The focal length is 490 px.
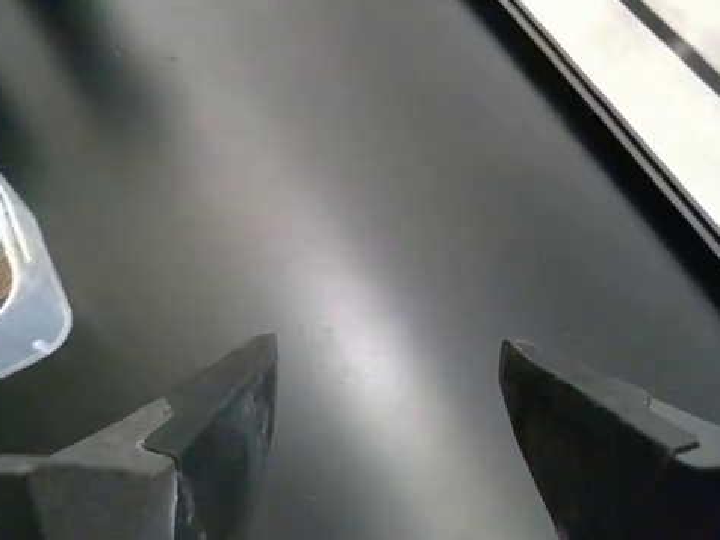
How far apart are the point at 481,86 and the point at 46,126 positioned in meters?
0.36

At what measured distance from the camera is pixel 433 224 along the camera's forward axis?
37.4 centimetres

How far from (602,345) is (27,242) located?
15.23 inches

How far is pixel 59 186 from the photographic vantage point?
0.36m

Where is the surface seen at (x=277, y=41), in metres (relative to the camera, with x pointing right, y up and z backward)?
(-0.073, 0.203, -0.434)

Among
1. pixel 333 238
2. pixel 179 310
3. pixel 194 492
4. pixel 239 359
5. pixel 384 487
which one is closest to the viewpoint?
pixel 194 492

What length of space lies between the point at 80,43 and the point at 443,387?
1.362ft

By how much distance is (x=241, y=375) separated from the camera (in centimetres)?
8.3

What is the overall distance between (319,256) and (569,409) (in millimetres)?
285

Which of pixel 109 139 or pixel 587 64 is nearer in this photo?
pixel 109 139

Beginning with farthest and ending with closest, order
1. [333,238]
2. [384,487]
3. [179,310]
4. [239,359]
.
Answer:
[333,238]
[179,310]
[384,487]
[239,359]

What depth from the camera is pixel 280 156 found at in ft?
1.27

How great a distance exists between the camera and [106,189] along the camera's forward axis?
36.5 centimetres

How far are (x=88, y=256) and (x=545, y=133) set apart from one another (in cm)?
37.1

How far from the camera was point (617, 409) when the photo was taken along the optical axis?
71mm

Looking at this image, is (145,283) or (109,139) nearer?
(145,283)

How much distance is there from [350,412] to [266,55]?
310mm

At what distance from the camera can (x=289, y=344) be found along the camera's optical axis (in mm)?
330

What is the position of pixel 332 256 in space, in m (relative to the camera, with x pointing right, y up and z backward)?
(-0.020, 0.010, -0.357)

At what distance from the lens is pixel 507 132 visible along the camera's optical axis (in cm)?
41.3

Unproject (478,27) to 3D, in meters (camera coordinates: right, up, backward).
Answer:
(0.110, 0.226, -0.458)

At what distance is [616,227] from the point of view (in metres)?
0.39
